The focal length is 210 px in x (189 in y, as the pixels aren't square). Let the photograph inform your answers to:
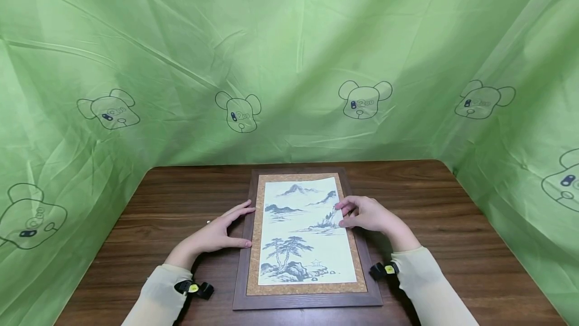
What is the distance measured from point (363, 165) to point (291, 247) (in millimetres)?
371

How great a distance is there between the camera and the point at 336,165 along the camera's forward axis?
68.6 centimetres

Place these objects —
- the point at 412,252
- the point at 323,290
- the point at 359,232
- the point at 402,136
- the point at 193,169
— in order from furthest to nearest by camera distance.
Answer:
1. the point at 193,169
2. the point at 402,136
3. the point at 359,232
4. the point at 323,290
5. the point at 412,252

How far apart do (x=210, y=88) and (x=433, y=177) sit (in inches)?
27.62

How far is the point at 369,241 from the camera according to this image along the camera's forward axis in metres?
0.51

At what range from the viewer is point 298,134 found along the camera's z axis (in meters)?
0.61

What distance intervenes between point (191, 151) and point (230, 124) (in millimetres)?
190

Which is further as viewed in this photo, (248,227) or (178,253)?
(248,227)

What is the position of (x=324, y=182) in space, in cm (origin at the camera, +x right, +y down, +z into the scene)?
(10.0, 6.6, 62.1)

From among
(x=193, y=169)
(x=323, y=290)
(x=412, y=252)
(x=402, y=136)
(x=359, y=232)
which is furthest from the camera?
(x=193, y=169)

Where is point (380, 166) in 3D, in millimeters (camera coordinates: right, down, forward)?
(293, 17, 693)

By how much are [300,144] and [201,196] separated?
34.1 cm

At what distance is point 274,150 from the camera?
668mm

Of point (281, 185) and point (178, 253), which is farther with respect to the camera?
point (281, 185)

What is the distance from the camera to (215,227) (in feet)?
1.59

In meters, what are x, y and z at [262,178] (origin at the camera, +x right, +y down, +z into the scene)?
(-0.089, 0.056, 0.651)

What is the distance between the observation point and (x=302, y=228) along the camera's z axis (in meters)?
0.53

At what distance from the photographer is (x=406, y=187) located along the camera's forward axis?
25.27 inches

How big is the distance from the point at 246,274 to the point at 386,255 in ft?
1.09

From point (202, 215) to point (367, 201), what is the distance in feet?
1.42

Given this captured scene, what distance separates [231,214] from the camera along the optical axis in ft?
1.72

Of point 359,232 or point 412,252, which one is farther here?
point 359,232

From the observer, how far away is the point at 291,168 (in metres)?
0.68
